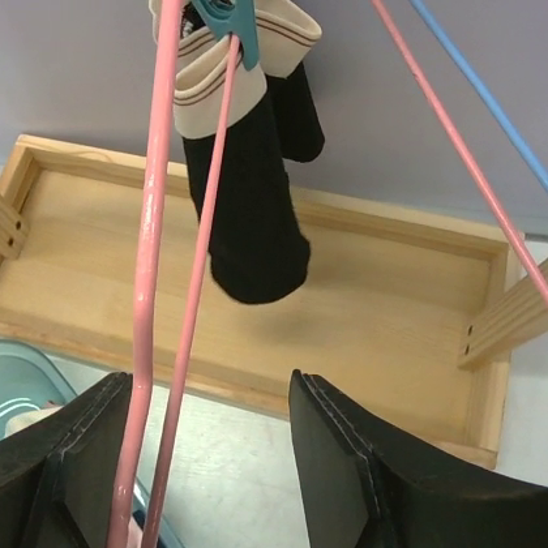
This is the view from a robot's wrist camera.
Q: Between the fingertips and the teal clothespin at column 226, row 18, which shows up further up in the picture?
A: The teal clothespin at column 226, row 18.
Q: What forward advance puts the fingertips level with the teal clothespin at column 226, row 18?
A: Approximately 18.7 centimetres.
